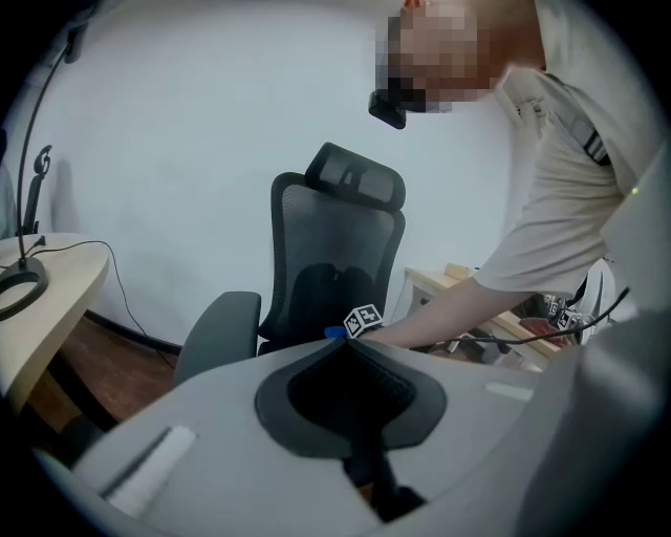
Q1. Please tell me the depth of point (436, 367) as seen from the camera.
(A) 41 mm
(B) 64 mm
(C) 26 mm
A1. B

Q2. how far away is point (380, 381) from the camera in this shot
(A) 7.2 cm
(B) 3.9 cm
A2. A

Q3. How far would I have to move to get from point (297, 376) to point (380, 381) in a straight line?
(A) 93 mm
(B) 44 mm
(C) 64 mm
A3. B

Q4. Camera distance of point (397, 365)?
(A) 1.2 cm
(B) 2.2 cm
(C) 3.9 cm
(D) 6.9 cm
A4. D

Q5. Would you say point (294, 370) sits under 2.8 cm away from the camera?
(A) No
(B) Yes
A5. A

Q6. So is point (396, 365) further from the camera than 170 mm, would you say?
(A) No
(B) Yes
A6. A

